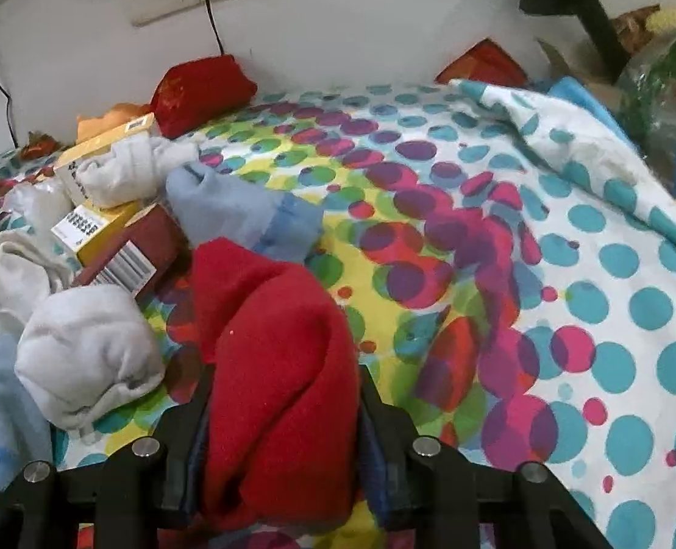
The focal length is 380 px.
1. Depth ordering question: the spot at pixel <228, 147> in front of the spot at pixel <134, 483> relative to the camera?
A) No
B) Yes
A) No
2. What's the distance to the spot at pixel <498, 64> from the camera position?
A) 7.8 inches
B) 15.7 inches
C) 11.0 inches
C) 11.0 inches
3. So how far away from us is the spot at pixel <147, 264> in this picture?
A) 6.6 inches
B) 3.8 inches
A) 6.6 inches
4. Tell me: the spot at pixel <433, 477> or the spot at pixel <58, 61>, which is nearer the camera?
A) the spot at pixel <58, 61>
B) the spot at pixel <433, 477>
B) the spot at pixel <433, 477>
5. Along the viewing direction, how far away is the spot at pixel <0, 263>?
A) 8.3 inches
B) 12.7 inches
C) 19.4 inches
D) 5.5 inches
D) 5.5 inches
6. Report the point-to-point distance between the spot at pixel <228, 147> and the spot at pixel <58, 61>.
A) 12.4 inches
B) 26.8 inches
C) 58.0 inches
A) 12.4 inches
